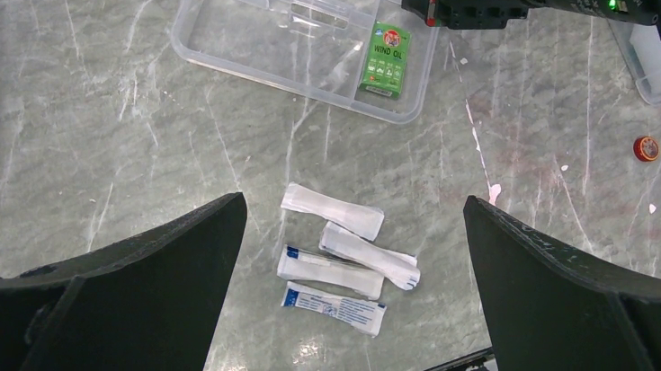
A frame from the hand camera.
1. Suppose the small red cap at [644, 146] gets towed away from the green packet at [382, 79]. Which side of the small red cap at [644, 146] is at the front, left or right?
right
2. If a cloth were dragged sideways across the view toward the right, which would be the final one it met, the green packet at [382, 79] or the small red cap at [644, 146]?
the small red cap
